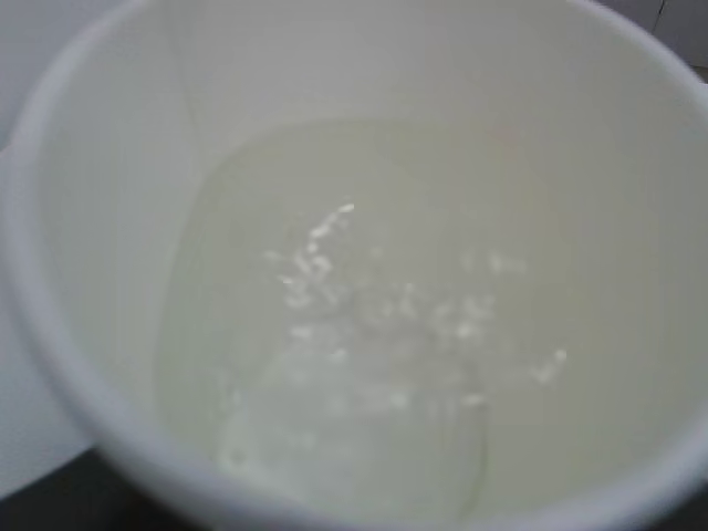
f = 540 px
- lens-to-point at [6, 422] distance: 279 mm.
